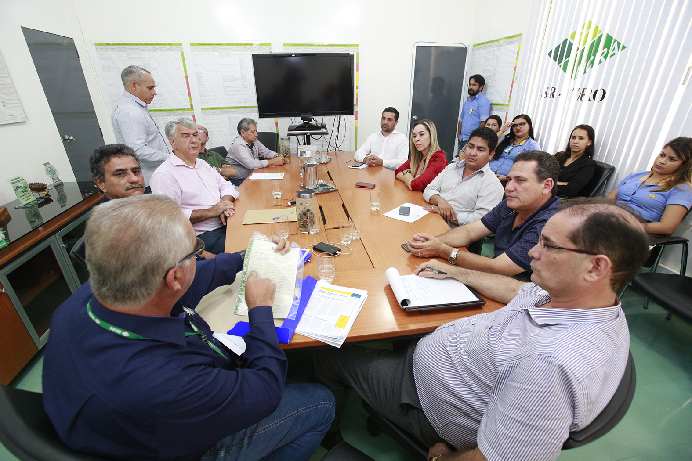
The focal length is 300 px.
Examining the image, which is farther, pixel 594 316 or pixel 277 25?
pixel 277 25

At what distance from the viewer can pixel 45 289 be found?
7.47 ft

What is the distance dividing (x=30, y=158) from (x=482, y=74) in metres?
6.10

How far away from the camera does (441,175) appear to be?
285 centimetres

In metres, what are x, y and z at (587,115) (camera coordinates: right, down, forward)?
(2.66, -1.27, 3.36)

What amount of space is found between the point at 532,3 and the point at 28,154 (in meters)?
6.03

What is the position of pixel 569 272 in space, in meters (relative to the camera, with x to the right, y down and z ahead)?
(0.67, 0.13, 0.91)

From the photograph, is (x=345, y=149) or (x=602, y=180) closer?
(x=602, y=180)

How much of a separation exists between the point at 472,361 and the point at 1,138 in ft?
12.8

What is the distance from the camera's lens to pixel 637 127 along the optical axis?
2.82 meters

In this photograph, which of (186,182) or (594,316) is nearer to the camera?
(594,316)

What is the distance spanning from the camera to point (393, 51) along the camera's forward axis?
509cm

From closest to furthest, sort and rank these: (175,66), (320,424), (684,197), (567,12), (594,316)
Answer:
(594,316) < (320,424) < (684,197) < (567,12) < (175,66)

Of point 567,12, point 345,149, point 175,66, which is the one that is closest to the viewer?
point 567,12

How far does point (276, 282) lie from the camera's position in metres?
1.26

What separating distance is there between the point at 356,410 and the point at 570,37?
14.8ft

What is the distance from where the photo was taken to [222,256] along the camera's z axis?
143 centimetres

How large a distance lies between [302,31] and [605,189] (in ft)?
15.0

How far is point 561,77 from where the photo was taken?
12.1ft

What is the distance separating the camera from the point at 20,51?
2869mm

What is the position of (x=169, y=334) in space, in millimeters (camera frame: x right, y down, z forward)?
(-475, 281, 821)

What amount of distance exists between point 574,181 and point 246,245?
10.7 ft

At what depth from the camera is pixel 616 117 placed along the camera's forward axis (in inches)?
119
